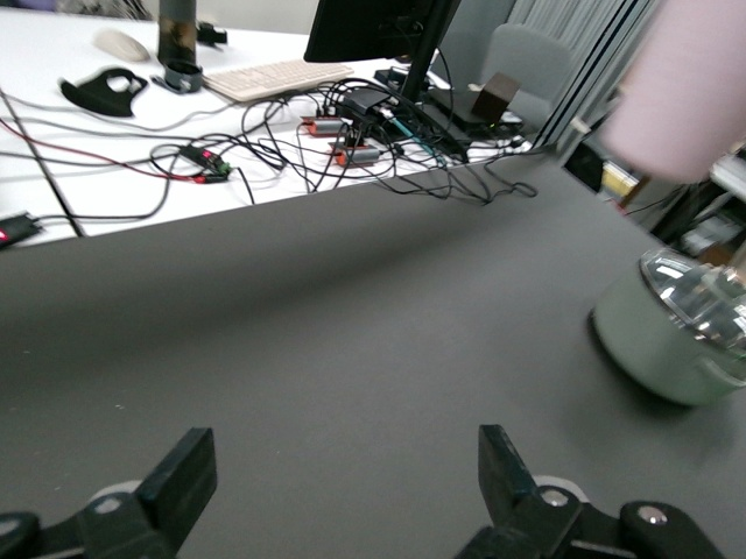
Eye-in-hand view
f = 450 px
[request] Question for the scene: gripper goes 30 mm ahead in its facing direction — is the cup @ column 687, row 83 still beyond it?
[reply] Yes.
[request] What's the planar correction from the current tool axis to the cup @ column 687, row 83? [mm] Use signs: + is right and down.
[reply] +148, -148
